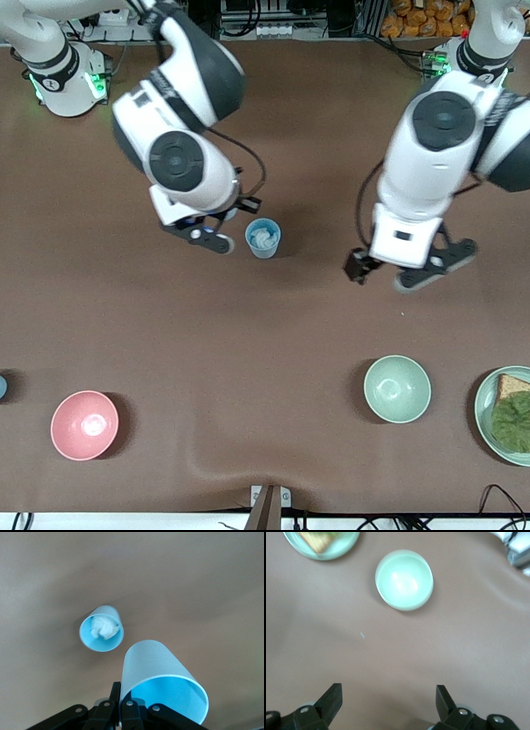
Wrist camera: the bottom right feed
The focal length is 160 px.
How does the arm need to move the fingertips, in the gripper frame, to reach the pale green bowl at <404, 580>, in centimeters?
right by 2.3 cm, up by 17.9 cm, forward by 27.6 cm
